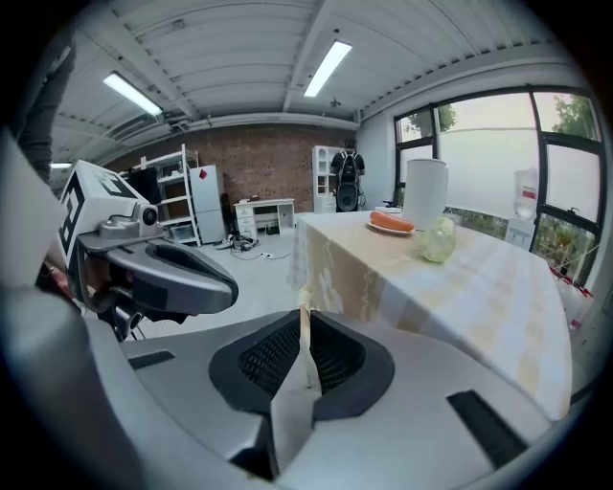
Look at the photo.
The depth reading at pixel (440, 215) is 34.6 cm.
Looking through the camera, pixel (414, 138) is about 198.3 cm away.
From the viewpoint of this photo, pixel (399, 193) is 264.1 cm away.
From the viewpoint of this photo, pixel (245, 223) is 277.7 cm away.
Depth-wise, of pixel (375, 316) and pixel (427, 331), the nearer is pixel (427, 331).
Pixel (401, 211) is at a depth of 69.7 cm.
